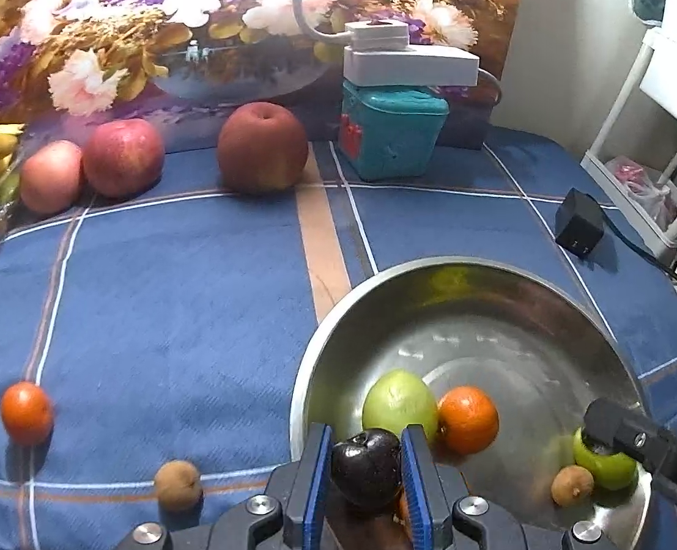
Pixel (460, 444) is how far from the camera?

169 millimetres

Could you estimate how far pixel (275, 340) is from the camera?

218 millimetres

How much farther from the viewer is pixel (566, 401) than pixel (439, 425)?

35 millimetres

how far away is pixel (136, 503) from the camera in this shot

147 millimetres

